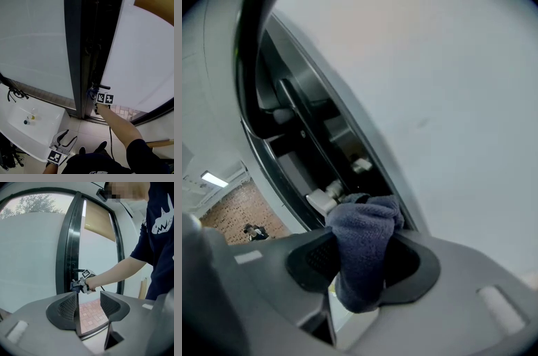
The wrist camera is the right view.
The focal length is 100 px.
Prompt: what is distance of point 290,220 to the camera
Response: 201.9 cm.

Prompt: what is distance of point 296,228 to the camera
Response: 204.0 cm.

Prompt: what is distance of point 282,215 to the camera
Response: 196.3 cm.

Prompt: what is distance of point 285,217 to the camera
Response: 198.4 cm.

